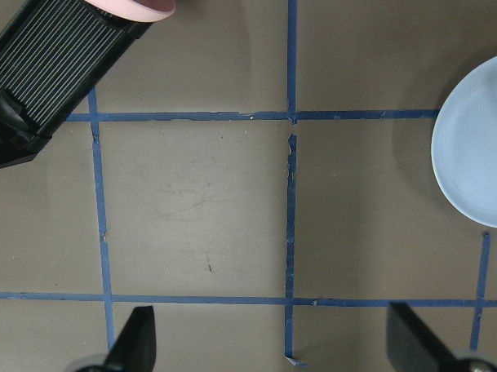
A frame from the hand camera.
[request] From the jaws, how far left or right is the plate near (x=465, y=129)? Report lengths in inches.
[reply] 9.8 in right.
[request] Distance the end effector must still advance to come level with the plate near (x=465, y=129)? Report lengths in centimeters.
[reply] 29.2 cm.
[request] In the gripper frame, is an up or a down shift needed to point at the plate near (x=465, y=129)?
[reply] Up.
